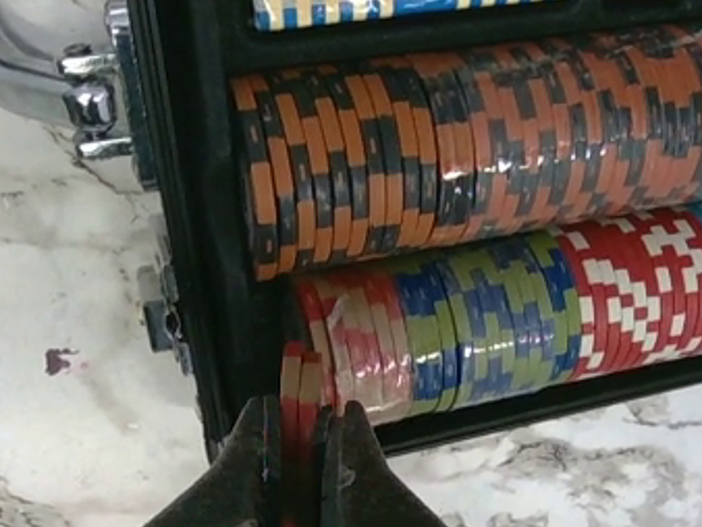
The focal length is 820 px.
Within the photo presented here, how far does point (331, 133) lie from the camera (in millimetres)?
146

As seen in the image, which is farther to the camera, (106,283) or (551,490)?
(551,490)

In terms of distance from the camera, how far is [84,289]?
0.195 meters

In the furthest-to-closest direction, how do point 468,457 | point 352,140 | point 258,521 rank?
point 468,457 > point 352,140 > point 258,521

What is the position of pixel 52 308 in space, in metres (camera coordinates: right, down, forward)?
(-0.072, 0.011, 0.196)

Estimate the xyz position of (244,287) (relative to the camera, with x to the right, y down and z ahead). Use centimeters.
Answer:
(-2.1, 0.5, 15.8)

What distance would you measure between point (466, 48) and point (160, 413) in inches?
4.92

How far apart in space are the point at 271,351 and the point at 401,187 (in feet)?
0.154

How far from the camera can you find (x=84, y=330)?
201 mm

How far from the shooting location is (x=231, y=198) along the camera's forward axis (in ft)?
0.484

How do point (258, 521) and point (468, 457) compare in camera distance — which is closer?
point (258, 521)

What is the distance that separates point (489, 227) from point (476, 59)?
33 millimetres

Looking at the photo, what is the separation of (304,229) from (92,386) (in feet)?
0.301

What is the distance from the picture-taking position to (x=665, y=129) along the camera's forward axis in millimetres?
162

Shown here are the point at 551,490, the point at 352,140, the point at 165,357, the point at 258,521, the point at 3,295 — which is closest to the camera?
the point at 258,521

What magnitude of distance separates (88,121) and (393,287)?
6.9cm

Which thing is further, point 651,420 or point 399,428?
point 651,420

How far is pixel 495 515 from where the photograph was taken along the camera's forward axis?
11.00 inches

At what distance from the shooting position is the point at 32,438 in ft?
0.695

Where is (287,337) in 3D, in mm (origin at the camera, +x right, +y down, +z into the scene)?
(-14, 16, 174)

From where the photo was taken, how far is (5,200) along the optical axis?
18.0cm

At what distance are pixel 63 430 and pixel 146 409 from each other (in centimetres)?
2.2

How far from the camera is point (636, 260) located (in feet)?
0.608
